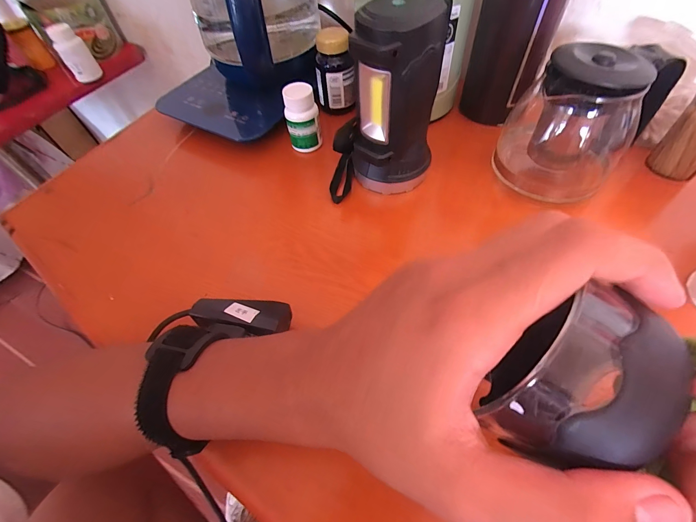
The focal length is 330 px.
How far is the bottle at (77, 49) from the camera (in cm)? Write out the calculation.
Edge pixels: (54, 24), (94, 81)
Actual size ≈ 13.2 cm
Apparent size = √((94 - 54)² + (81 - 24)²) = 70 px
Distance = focal length × actual size / apparent size = 330 × 13.2 / 70 = 62.2 cm
